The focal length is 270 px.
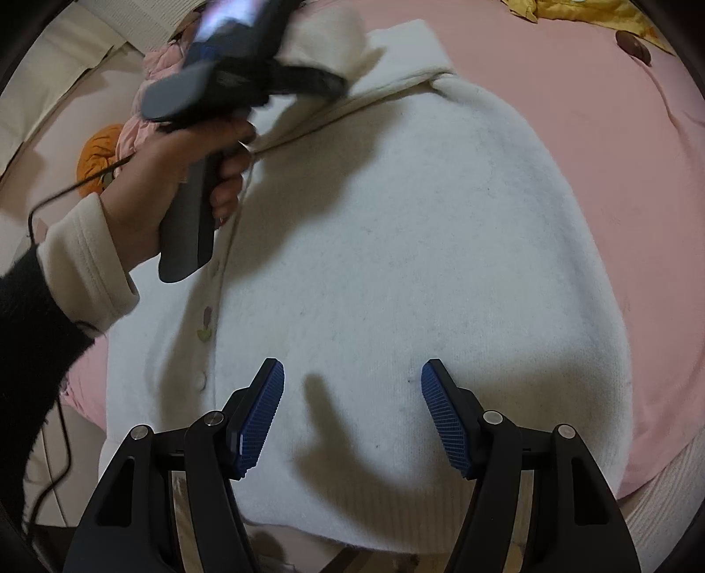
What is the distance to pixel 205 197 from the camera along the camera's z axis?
0.134 meters

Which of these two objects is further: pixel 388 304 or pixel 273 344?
pixel 273 344

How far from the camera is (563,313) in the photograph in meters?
0.093

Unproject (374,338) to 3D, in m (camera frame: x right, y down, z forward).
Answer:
(0.011, 0.021, 0.133)

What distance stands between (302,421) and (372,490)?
0.175 ft

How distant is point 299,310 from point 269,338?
0.085ft

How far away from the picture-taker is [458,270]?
0.410 ft

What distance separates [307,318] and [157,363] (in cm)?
18.0

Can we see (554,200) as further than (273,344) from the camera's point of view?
No

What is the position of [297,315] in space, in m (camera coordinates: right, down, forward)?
(-0.031, 0.011, 0.155)

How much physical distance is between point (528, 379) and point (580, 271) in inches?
2.12

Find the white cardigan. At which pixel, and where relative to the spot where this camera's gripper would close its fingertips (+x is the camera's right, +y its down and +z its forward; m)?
(397, 265), offset (0.023, -0.052, 0.010)

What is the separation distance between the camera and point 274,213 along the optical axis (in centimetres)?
19.2

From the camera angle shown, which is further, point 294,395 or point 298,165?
point 298,165

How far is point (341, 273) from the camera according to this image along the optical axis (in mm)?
152

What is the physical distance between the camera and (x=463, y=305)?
120 mm

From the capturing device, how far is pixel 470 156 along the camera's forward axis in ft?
0.452

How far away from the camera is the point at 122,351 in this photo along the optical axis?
0.250 meters
